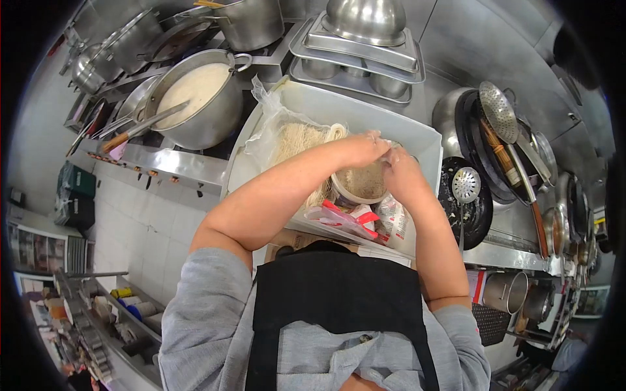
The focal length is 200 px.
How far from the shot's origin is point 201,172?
730 millimetres

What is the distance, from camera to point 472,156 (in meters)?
0.508

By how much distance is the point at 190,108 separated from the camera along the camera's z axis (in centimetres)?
45.6

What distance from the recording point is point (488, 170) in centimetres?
48.5

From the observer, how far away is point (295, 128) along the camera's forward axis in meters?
0.521

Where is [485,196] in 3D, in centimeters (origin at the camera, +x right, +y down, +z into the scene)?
(57.3, -2.2, 49.2)

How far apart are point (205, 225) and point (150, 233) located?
1.660 m

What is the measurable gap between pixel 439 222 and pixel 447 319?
151 millimetres

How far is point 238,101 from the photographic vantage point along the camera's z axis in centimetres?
53.8

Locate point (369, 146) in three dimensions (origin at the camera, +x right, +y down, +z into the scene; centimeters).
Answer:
(8.1, -8.5, 28.5)

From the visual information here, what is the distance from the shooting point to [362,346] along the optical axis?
0.470ft

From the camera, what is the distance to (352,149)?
27.6 centimetres

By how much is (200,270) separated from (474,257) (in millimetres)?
748

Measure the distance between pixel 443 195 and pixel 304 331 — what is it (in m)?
0.575

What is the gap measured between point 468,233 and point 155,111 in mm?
1093

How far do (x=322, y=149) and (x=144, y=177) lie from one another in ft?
5.252

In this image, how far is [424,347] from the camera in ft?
0.502

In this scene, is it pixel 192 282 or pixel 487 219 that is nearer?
pixel 192 282

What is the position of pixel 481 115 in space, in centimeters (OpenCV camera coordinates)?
(58.2, -30.7, 47.1)
